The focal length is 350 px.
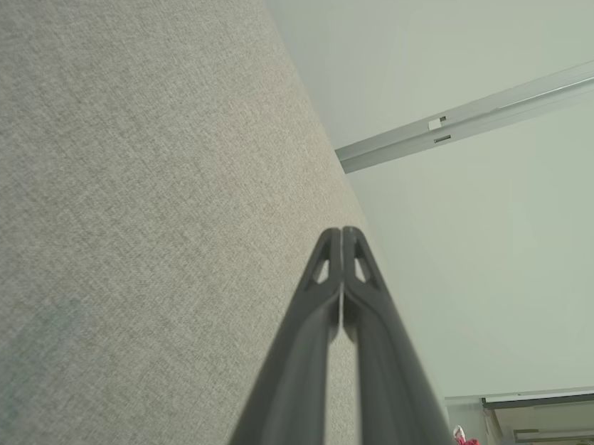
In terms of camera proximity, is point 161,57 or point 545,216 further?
point 545,216

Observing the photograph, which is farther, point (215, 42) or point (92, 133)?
point (215, 42)

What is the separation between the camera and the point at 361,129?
0.735 m

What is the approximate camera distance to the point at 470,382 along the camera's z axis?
112.4cm

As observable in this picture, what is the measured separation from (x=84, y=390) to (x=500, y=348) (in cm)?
115.8

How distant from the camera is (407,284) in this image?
0.953 metres

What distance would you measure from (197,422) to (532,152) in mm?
766

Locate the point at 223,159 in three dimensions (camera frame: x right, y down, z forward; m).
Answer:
(-0.047, -0.042, 0.230)

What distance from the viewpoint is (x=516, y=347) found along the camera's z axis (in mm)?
975

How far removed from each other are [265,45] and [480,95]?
1.624 ft

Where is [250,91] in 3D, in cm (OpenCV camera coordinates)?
(-3.7, -10.6, 28.1)

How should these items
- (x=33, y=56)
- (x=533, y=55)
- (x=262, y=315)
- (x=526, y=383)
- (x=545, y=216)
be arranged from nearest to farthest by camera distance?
1. (x=33, y=56)
2. (x=262, y=315)
3. (x=533, y=55)
4. (x=545, y=216)
5. (x=526, y=383)

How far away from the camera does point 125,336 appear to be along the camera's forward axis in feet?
0.504

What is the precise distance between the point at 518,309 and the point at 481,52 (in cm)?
68.8

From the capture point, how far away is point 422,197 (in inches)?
31.29

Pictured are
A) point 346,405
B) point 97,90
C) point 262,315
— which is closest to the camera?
point 97,90

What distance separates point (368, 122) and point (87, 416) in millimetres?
695

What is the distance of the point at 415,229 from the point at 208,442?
76.3cm

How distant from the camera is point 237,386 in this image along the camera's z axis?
0.646 feet

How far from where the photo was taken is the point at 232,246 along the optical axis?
0.218m

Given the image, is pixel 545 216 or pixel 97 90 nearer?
pixel 97 90

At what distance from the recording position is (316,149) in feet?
1.241

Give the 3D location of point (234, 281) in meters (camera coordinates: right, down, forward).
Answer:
(-0.037, 0.035, 0.213)
